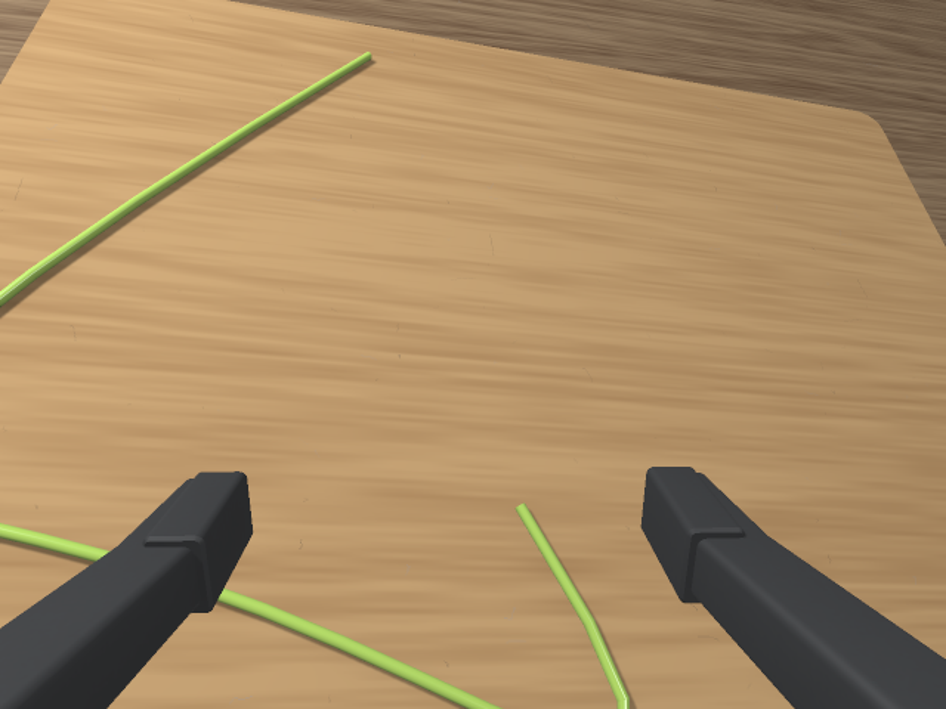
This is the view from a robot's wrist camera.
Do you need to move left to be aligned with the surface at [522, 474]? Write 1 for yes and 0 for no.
0
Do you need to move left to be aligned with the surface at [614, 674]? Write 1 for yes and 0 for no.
0
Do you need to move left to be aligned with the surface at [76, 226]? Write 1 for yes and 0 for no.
1
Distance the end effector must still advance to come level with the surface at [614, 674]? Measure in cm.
4.7 centimeters
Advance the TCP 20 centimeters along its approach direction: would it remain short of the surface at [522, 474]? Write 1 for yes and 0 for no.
0
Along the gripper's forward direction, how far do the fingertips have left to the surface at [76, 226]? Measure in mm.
140 millimeters
